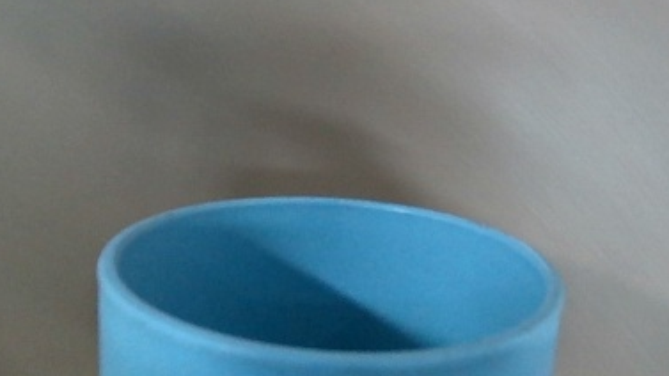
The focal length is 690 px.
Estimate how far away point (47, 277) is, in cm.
19.7
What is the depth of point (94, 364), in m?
0.199
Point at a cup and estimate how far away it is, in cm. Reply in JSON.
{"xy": [327, 368], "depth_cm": 8.5}
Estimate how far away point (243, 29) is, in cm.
18.9
